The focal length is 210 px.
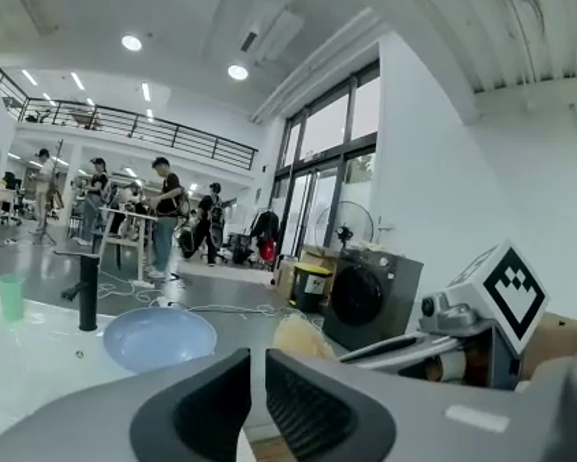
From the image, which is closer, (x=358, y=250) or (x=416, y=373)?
(x=416, y=373)

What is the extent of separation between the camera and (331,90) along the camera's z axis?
434.7cm

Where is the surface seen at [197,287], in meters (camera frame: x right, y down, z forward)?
(-1.068, 0.667, 2.224)

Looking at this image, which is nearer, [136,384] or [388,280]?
[136,384]

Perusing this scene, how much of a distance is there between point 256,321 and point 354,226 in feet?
6.978

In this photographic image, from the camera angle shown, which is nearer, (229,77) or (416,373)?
(416,373)

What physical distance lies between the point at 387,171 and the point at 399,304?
5.539 feet

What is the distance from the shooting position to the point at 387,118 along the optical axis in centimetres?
261.3

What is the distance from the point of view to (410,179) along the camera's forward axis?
2.248 meters

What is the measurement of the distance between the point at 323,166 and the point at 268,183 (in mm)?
2068

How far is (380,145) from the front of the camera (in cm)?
267.8

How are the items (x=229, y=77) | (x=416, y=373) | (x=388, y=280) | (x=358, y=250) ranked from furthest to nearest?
1. (x=229, y=77)
2. (x=358, y=250)
3. (x=388, y=280)
4. (x=416, y=373)

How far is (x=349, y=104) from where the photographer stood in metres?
3.750

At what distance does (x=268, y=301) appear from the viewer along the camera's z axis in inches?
97.64

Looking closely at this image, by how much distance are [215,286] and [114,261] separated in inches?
56.02

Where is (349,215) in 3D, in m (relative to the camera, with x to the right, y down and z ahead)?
(0.986, -0.261, 3.362)

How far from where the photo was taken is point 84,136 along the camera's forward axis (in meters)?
3.495

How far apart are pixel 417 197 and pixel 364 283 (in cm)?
124.1

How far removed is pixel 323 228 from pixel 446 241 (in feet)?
7.118

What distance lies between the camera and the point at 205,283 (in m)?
2.476

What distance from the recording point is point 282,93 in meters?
5.048

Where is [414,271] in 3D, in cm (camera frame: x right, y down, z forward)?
(106.9, 31.6, 162.1)

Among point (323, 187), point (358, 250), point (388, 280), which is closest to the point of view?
point (388, 280)
